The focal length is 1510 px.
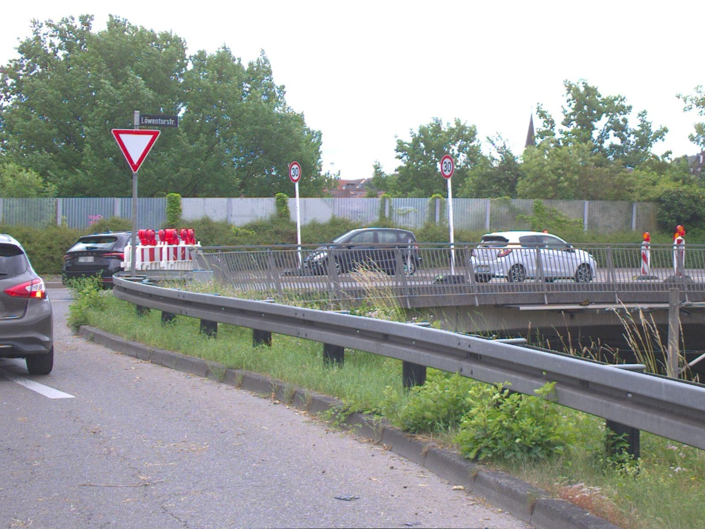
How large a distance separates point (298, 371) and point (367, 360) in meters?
1.84

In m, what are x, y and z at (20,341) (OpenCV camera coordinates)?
(-3.29, 0.76, 15.04)

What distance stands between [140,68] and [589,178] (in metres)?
27.2

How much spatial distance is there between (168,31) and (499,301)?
4474 centimetres

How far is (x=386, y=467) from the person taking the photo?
995 centimetres

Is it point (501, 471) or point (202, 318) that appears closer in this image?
point (501, 471)

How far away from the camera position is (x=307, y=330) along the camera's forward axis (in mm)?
14854

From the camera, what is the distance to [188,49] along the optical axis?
7485 centimetres

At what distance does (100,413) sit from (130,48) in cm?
6473

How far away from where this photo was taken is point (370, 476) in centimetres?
966

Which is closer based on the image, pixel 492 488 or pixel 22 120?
pixel 492 488

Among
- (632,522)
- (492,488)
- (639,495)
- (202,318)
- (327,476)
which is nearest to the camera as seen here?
(632,522)

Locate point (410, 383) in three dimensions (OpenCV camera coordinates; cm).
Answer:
(47, 96, 1223)

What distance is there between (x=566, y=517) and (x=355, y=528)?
1141 millimetres

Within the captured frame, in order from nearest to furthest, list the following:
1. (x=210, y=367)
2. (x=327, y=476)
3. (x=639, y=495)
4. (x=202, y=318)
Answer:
(x=639, y=495)
(x=327, y=476)
(x=210, y=367)
(x=202, y=318)

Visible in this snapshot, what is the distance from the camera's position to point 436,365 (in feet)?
38.6

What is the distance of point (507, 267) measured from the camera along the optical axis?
4061 cm

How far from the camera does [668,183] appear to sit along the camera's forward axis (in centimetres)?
6048

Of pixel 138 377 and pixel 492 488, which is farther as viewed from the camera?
pixel 138 377

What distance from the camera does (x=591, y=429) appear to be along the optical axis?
397 inches

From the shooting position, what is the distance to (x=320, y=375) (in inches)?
534

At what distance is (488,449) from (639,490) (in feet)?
4.27

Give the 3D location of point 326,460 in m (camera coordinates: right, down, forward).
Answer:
(-0.18, 1.32, 10.31)
